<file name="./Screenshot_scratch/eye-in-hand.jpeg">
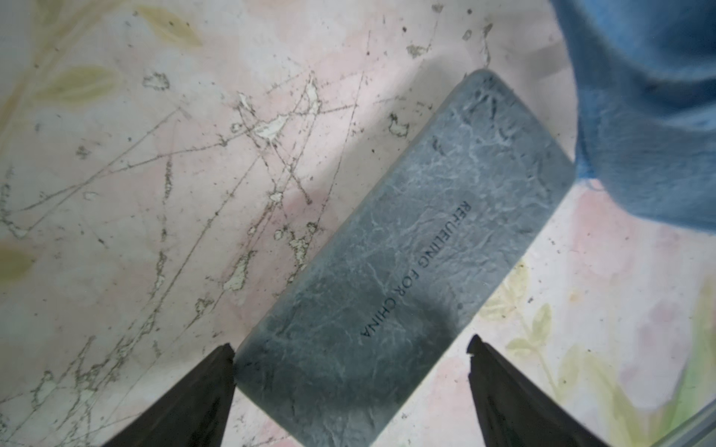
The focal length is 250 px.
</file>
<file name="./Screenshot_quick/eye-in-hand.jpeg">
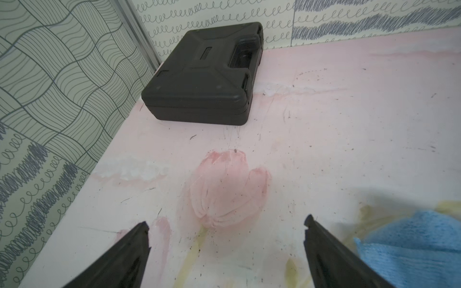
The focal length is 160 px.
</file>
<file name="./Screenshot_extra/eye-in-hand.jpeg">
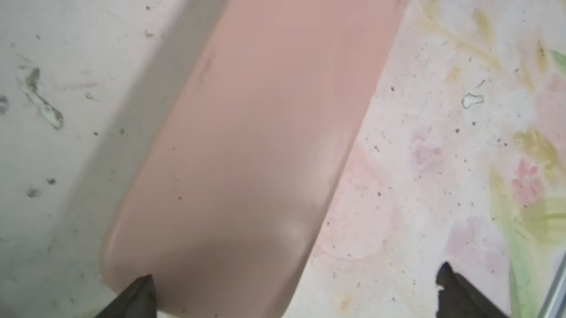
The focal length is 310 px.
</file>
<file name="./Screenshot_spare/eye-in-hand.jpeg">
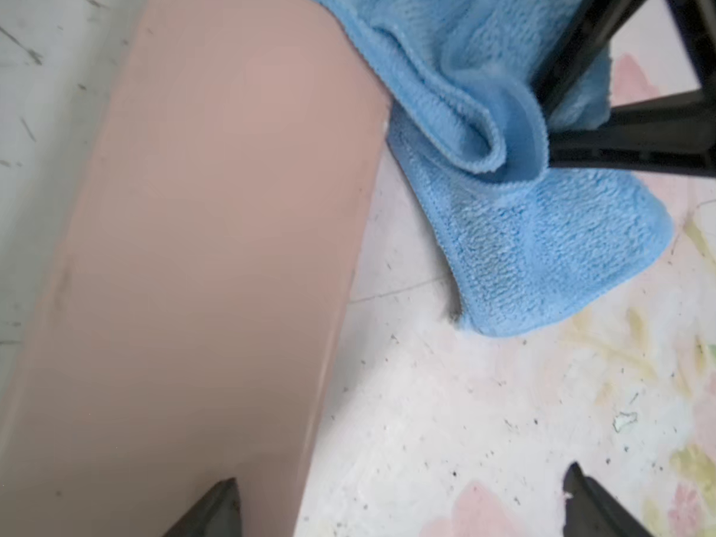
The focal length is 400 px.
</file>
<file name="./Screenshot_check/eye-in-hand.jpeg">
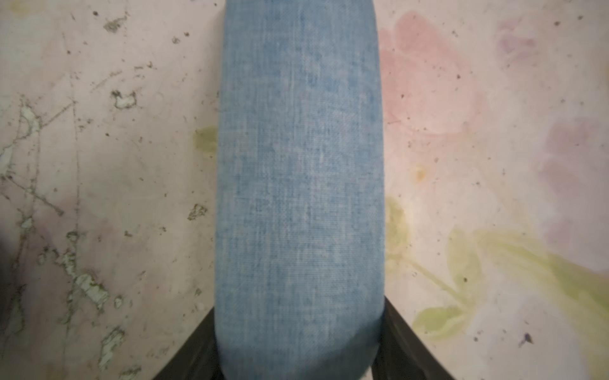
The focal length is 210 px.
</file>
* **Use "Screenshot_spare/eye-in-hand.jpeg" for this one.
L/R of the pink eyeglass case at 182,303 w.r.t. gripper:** Left.
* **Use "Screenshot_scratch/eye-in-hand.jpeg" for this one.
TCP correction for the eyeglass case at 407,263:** 2.1 cm right, 2.8 cm up.
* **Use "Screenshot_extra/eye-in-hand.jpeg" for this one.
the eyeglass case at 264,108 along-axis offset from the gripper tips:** 3.9 cm.
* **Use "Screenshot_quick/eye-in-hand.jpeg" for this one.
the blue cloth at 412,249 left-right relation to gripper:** Right.
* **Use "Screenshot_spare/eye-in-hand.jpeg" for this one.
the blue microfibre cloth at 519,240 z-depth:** 14.7 cm.
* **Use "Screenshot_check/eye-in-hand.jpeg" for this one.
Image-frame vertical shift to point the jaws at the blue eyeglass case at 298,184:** Up.
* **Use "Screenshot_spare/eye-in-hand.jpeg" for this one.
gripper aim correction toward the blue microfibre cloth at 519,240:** 4.2 cm right, 3.4 cm up.
